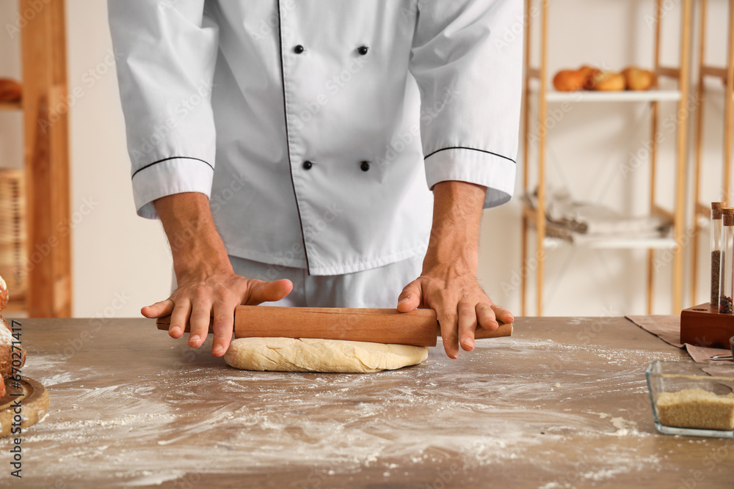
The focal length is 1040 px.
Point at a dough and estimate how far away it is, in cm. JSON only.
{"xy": [320, 355], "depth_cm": 120.7}
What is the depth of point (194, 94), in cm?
143.4
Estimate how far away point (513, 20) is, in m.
1.450
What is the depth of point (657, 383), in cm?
103.5
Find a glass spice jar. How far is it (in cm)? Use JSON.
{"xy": [716, 251], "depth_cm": 131.9}
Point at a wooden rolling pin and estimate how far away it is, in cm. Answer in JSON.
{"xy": [343, 323], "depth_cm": 124.9}
